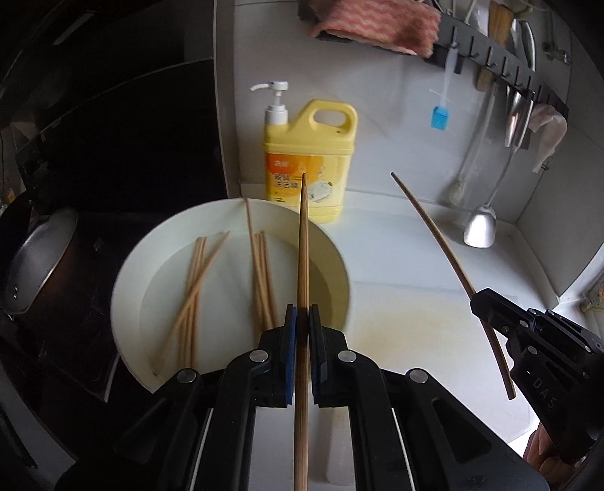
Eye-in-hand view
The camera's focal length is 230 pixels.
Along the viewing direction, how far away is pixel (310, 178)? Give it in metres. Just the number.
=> 0.348
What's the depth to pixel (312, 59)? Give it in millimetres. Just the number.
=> 277
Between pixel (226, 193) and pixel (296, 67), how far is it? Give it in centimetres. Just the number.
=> 25.3
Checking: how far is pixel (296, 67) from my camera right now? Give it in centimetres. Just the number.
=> 29.0
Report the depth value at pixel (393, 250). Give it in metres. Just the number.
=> 0.395
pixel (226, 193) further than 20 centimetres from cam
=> yes
